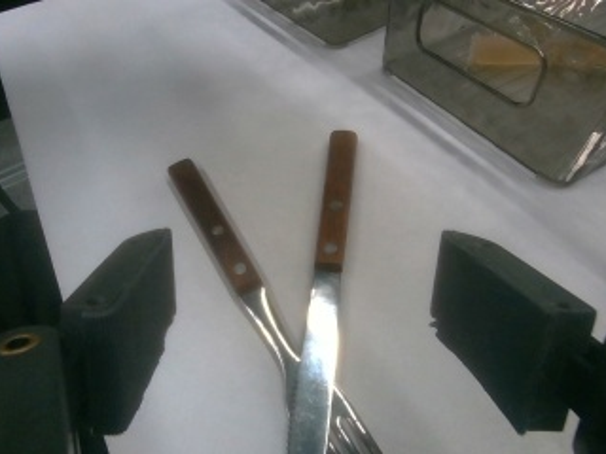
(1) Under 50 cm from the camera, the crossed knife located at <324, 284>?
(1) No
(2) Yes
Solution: (2)
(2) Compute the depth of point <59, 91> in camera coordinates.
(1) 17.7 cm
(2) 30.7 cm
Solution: (2)
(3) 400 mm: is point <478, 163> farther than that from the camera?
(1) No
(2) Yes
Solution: (1)
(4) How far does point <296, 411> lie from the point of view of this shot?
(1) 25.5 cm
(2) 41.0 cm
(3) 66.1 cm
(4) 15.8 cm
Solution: (4)
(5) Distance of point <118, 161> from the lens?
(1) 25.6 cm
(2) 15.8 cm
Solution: (1)
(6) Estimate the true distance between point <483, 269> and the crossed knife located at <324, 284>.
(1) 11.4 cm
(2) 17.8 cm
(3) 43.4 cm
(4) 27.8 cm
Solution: (1)
